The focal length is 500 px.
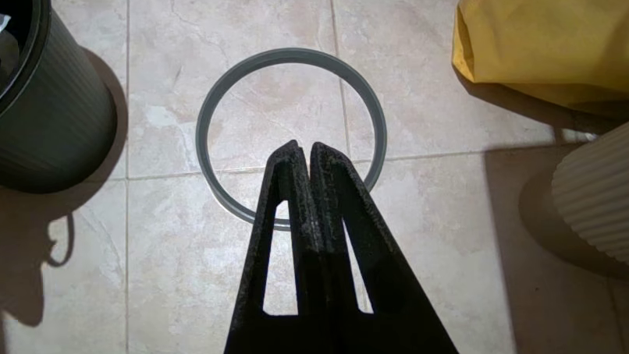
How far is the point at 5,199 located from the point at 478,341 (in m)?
0.65

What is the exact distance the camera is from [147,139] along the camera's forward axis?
678mm

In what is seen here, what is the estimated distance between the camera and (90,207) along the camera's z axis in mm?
654

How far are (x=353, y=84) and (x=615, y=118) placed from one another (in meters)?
0.35

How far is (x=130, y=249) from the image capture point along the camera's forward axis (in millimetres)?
643

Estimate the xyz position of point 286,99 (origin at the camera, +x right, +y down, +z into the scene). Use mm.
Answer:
(-41, -109, 701)

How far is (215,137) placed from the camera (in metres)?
0.68

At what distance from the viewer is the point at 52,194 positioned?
65.6 centimetres

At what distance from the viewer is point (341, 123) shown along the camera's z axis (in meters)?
0.69

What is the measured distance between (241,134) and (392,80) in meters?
0.22

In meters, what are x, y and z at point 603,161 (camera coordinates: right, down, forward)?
(0.274, -0.015, 0.502)

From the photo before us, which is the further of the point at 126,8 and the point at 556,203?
the point at 126,8

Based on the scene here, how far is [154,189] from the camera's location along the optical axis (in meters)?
0.66

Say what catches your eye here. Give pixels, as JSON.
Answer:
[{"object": "grey rim ring", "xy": [291, 54]}]

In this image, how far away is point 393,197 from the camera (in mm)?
673

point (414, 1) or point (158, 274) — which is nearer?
point (158, 274)

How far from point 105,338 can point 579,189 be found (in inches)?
22.67
